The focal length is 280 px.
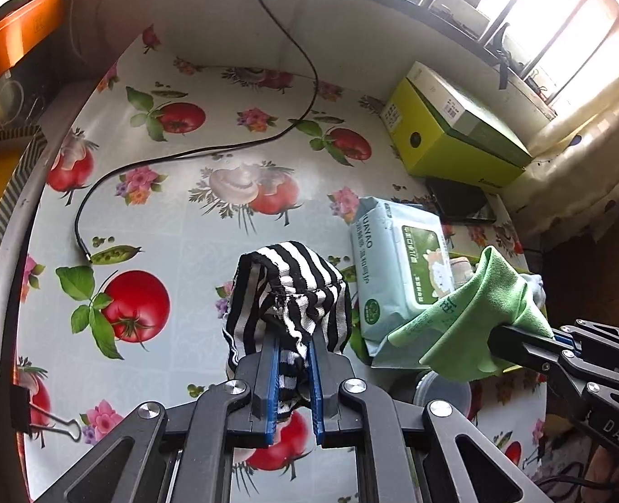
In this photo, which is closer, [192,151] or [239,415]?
[239,415]

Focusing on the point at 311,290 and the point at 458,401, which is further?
the point at 458,401

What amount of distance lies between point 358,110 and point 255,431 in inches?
19.66

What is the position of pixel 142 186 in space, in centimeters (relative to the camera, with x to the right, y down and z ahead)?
(-18.1, -7.4, 26.0)

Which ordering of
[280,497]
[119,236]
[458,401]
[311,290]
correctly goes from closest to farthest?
[311,290] → [280,497] → [458,401] → [119,236]

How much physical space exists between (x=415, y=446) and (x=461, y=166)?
0.447 meters

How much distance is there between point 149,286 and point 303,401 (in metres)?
0.190

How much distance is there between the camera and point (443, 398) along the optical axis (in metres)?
0.207

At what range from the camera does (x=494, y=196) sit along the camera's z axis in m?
0.497

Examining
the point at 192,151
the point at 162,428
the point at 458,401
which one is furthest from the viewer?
the point at 192,151

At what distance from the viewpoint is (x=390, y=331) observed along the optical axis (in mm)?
234

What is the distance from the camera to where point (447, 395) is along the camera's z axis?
0.209 m

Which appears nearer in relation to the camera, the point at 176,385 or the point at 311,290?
the point at 311,290

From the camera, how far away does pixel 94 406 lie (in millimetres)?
160

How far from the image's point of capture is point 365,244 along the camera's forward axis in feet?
0.915

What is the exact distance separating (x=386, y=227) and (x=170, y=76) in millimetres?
384

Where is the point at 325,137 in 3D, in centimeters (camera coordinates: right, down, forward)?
(2.5, -16.6, 38.3)

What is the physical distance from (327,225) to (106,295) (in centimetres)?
24.3

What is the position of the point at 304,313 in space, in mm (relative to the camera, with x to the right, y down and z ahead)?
(-2, 25, 110)

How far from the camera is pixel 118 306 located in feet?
0.676

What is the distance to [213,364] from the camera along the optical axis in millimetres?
216

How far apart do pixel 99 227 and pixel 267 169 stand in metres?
0.203

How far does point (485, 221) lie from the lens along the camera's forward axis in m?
0.431
